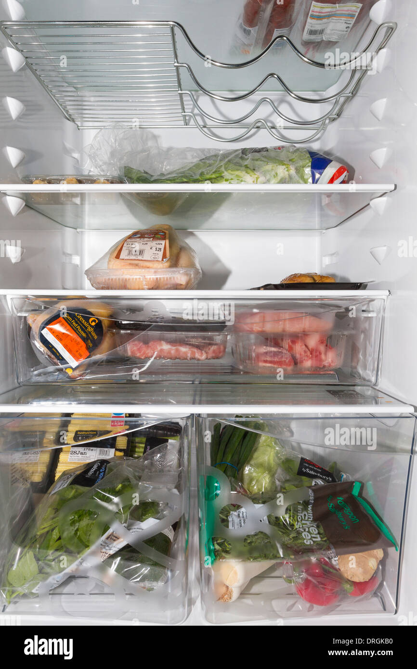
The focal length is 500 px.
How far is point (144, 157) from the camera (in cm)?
66.7
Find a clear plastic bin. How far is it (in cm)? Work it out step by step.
Pixel: (199, 339)
Edge pixels: (14, 339), (381, 339)
Apparent size = 381 - 14 = 367 px
Actual size ≈ 43.7 cm
Distance = focal length · actual size / apparent size = 500 · 43.7 / 367 = 59.5 cm
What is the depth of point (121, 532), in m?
0.555
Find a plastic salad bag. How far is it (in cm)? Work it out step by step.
Pixel: (201, 164)
Edge pixels: (88, 160), (347, 173)
Apparent size = √((347 - 88)² + (173 - 160)²) = 259 px
Actual size ≈ 33.1 cm
Distance = focal length · actual size / apparent size = 500 · 33.1 / 259 = 63.9 cm
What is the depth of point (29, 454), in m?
0.605
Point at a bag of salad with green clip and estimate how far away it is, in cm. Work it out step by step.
Pixel: (292, 531)
Edge pixels: (207, 543), (382, 519)
Apparent size = √((382 - 207)² + (543 - 519)²) = 177 px
Actual size ≈ 19.5 cm
Distance = focal length · actual size / apparent size = 500 · 19.5 / 177 = 55.1 cm
